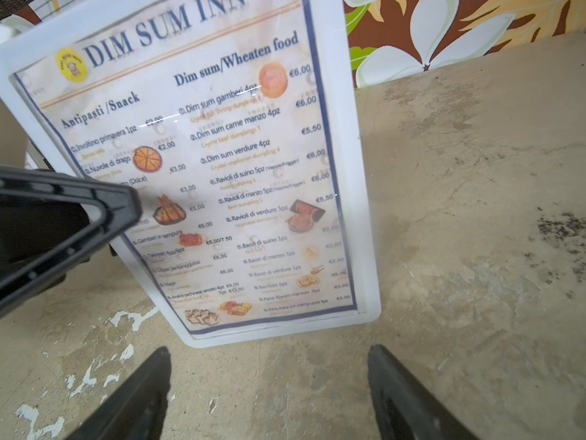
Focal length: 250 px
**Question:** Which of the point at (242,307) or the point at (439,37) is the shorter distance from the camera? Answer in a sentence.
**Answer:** Of the point at (242,307) and the point at (439,37), the lower depth value goes to the point at (242,307).

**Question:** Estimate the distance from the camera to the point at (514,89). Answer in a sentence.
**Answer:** The depth of the point at (514,89) is 0.338m.

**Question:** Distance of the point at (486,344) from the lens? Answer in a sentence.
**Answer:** Relative to the camera, the point at (486,344) sits at a depth of 0.175m.

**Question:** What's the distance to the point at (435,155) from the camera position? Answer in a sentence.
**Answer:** In camera coordinates, the point at (435,155) has a depth of 0.298m.

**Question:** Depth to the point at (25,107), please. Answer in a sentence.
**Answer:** The point at (25,107) appears at a camera distance of 0.111m.

